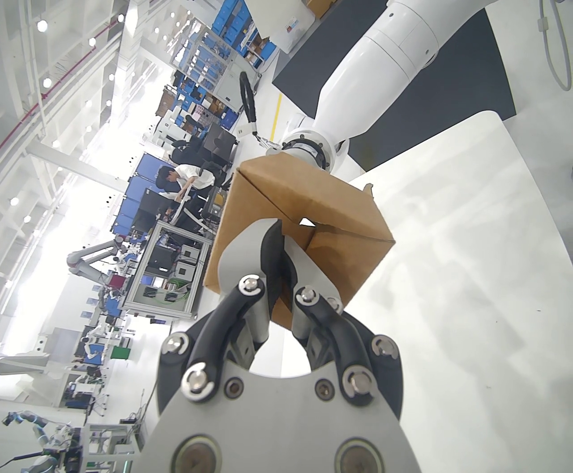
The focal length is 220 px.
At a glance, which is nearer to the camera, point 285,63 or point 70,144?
point 285,63

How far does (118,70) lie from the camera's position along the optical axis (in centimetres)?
607.5

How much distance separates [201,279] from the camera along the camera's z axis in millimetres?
3326

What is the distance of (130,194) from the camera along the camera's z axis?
6.095 meters

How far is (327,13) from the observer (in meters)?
0.726

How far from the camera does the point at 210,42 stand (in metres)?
5.189

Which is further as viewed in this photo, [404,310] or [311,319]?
[404,310]

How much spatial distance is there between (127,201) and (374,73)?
755.6 cm

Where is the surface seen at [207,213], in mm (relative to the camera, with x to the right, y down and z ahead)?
(-1018, -367, 3044)

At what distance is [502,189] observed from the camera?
13.59 inches

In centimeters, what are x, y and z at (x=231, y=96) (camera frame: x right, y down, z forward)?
(-125.3, -371.4, 543.3)

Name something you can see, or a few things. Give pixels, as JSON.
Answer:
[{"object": "cardboard", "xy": [314, 201]}, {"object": "carton", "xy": [352, 259]}]

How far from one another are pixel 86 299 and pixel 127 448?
195.22 inches

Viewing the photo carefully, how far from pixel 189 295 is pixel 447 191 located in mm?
3141

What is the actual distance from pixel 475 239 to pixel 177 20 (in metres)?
9.132

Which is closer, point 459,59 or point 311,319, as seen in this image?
point 311,319

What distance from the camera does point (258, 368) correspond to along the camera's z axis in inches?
66.22

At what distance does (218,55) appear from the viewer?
516.4 cm
